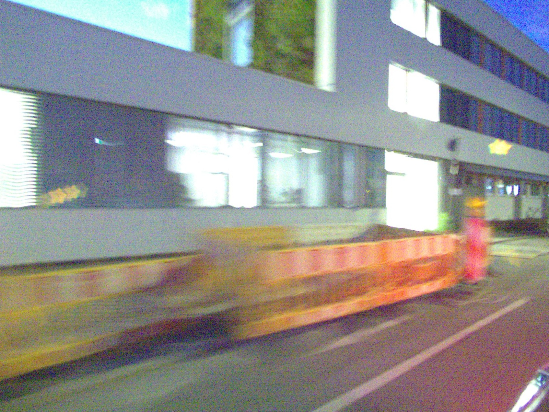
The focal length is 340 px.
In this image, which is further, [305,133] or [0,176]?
[305,133]

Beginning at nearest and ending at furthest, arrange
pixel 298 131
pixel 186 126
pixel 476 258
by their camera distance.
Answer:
pixel 476 258
pixel 186 126
pixel 298 131

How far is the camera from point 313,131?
11305 mm

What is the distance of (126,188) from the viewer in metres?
8.03

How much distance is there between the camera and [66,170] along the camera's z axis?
735 cm

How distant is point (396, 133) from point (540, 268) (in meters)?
7.03

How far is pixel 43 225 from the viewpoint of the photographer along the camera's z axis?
707 centimetres

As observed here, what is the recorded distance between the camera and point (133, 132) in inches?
320

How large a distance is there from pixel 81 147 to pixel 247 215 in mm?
4485

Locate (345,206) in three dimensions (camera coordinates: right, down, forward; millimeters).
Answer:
(2630, 13, 12572)

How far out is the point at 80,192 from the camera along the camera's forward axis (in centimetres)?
750

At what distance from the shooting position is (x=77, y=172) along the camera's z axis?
7.47 m

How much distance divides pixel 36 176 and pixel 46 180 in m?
0.19

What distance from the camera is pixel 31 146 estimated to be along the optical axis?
274 inches

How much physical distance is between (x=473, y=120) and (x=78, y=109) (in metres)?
18.3

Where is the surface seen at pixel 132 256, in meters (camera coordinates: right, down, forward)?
(-3.34, 1.16, 8.06)

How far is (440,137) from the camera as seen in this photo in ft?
52.2

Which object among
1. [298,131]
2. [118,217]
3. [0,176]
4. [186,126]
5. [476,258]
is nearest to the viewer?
[476,258]

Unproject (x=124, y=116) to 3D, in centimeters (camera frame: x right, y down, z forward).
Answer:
(-353, -201, 798)

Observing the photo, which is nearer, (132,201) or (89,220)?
(89,220)

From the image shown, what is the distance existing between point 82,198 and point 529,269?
33.9 feet

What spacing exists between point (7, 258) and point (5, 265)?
0.78ft
